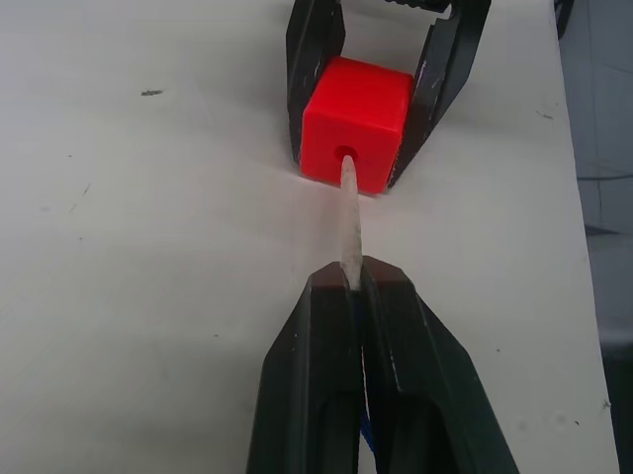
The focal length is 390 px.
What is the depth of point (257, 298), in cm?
11.8
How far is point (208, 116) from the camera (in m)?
0.15
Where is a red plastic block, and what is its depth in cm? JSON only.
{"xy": [354, 114], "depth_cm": 11.6}
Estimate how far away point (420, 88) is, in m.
0.12
